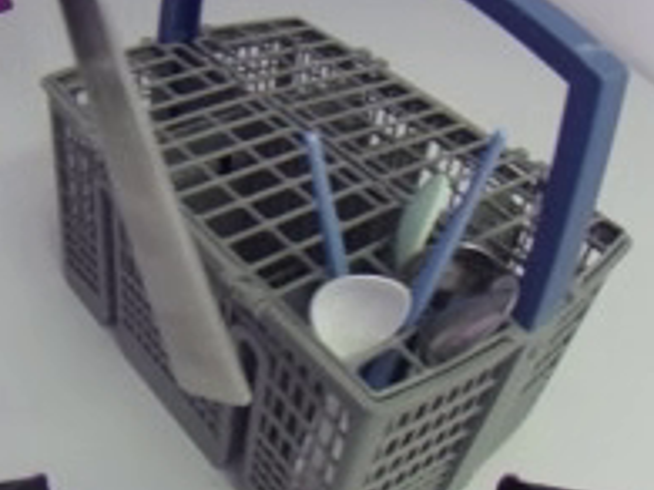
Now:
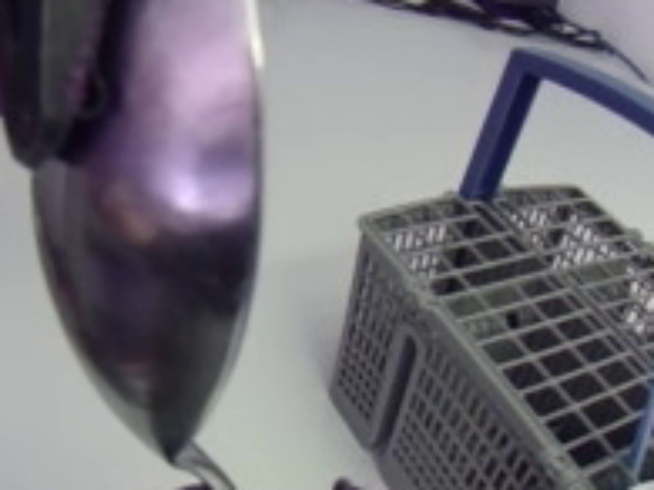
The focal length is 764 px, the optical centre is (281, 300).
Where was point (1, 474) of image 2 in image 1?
out of view
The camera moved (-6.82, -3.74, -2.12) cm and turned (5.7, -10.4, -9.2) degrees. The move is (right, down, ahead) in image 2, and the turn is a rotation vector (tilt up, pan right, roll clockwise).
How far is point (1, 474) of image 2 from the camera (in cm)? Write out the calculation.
Match in image 1: out of view, so can't triangulate
Depth by eye ≈ 36.3 cm
